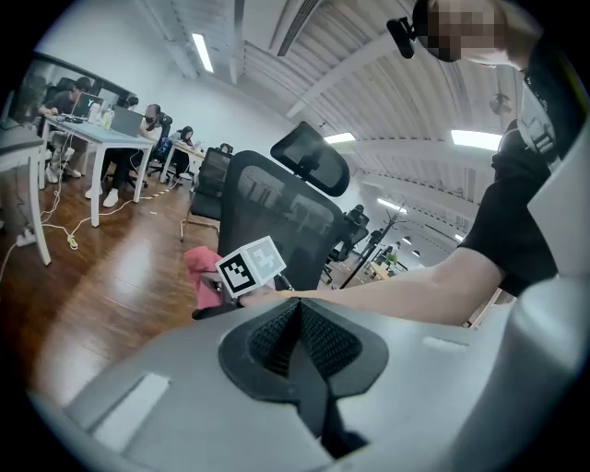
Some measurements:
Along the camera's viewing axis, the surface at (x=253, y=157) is 0.34 m out.
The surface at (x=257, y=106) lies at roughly 2.69 m from the camera.
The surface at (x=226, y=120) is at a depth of 2.59 m.
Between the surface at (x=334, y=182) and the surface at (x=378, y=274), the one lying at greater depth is the surface at (x=378, y=274).
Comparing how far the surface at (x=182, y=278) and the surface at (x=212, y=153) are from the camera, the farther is the surface at (x=212, y=153).
